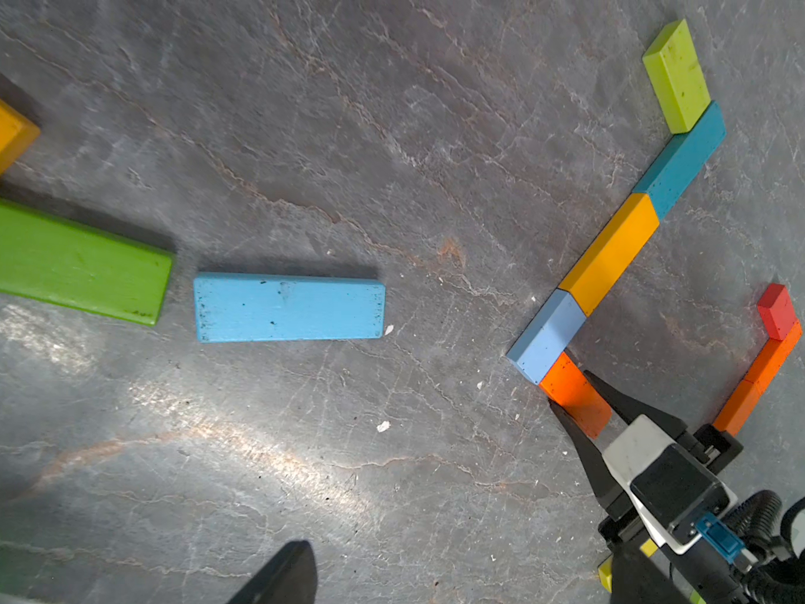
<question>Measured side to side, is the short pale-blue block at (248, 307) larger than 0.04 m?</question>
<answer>Nope.</answer>
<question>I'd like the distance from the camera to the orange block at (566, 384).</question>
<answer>About 0.301 m.</answer>
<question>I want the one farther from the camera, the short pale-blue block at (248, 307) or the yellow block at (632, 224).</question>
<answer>The yellow block is more distant.</answer>
